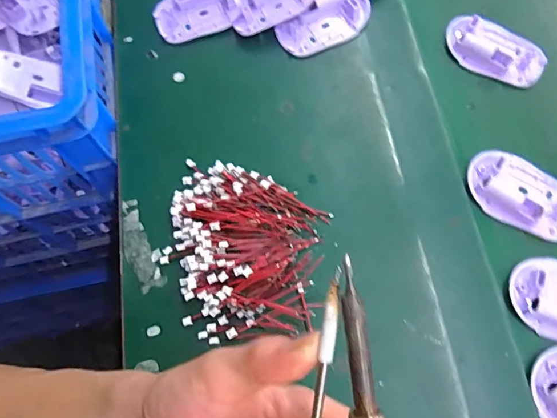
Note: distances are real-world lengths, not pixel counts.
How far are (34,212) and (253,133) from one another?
0.868 feet

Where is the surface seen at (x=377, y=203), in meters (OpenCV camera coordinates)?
(0.086, -0.005, 0.374)

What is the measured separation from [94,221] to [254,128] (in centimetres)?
25.7

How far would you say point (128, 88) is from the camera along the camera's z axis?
17.65 inches

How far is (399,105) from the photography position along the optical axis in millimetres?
412

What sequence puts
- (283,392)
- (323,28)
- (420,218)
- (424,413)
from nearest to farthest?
1. (283,392)
2. (424,413)
3. (420,218)
4. (323,28)

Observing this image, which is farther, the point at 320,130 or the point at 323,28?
the point at 323,28

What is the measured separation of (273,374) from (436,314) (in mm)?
212

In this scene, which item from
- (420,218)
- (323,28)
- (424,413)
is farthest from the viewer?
(323,28)

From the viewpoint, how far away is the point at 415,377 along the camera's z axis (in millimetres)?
326

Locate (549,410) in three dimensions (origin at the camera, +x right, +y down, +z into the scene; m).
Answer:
(0.199, 0.148, 0.306)

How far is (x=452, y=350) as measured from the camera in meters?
0.325

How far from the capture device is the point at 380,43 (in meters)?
0.436

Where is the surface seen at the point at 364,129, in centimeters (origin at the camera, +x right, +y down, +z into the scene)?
(8.0, -7.3, 40.2)

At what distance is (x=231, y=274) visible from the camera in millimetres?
348

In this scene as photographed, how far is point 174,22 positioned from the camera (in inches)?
17.89

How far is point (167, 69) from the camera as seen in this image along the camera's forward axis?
1.477 ft

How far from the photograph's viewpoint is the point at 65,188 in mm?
490

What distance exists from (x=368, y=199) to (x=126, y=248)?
0.700 ft

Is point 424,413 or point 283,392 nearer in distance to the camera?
point 283,392

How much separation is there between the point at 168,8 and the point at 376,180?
0.278m

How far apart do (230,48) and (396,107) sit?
17.5 cm
